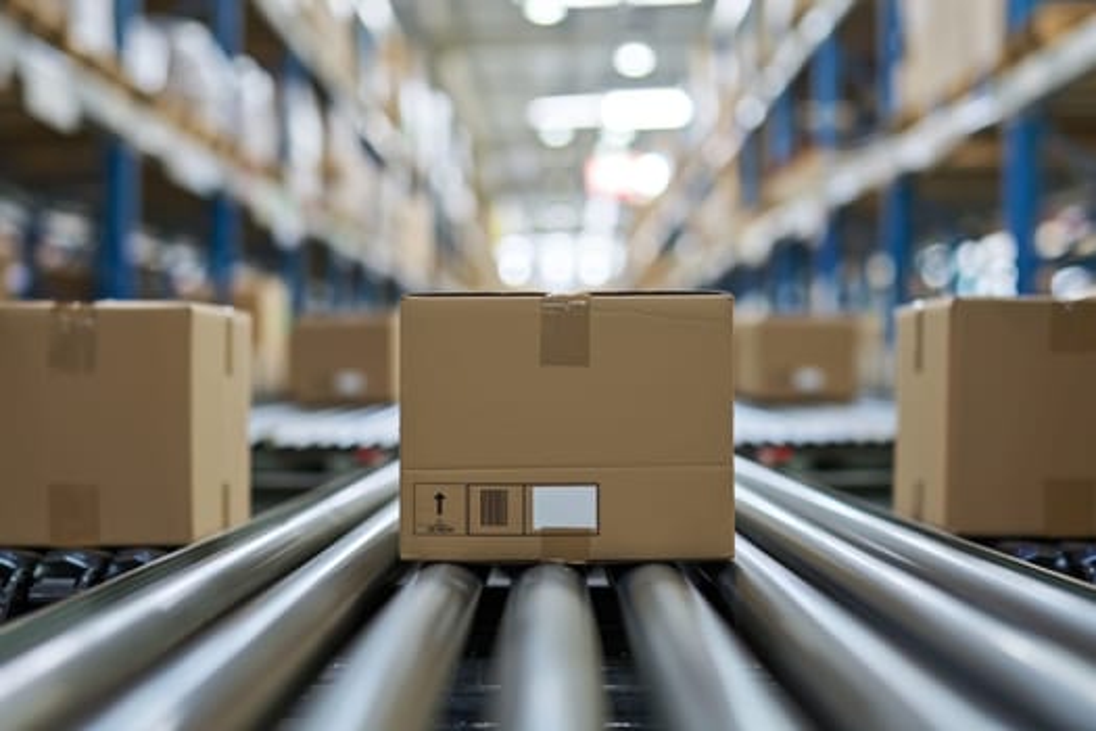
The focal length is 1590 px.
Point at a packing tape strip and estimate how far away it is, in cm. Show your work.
Location: (566, 331)
Endpoints: (566, 295), (566, 364)
Size in pixels = 364 - 295 = 69 px
Physical size ≈ 8.1 cm
Distance from the camera = focal length * physical size / size in pixels = 1590 * 8.1 / 69 = 186.7 cm
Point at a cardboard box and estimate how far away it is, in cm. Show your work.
Location: (564, 427)
Endpoints: (401, 431), (727, 427)
Size in pixels = sqrt((727 - 401)^2 + (431 - 427)^2) = 326 px
Physical size ≈ 38.4 cm
Distance from the camera = focal length * physical size / size in pixels = 1590 * 38.4 / 326 = 187.3 cm
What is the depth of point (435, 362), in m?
1.875
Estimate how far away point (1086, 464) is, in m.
2.122
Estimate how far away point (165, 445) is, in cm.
209.1
